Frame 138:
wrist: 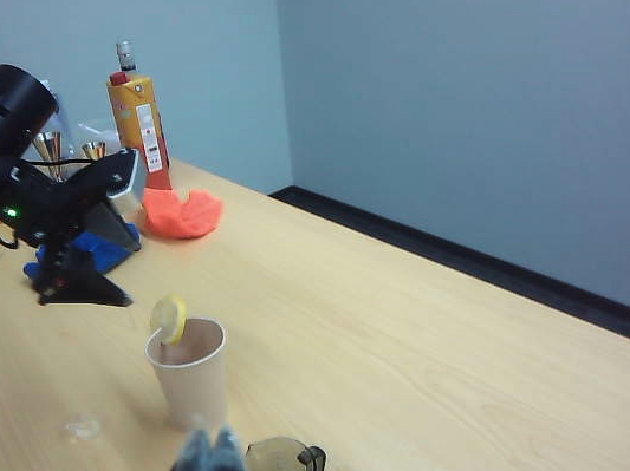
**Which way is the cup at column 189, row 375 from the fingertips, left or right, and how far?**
Left: 2.5 in

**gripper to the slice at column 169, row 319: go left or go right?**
Left

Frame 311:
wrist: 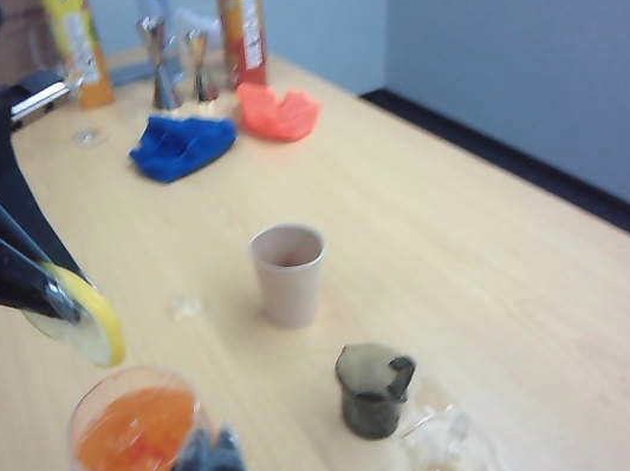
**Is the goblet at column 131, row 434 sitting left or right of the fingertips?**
Left

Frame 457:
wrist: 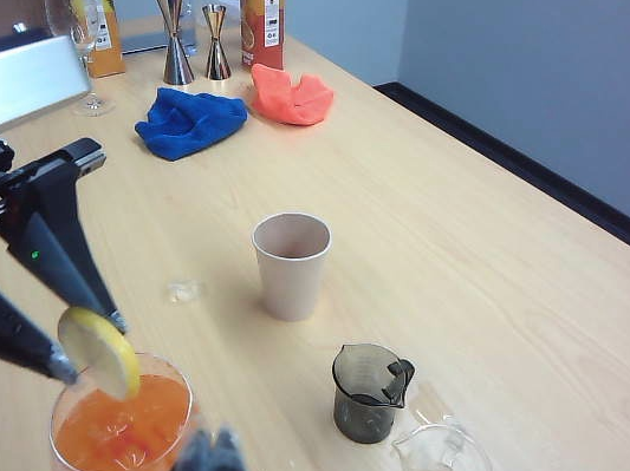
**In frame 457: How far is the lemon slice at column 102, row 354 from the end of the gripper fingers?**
6.7 in

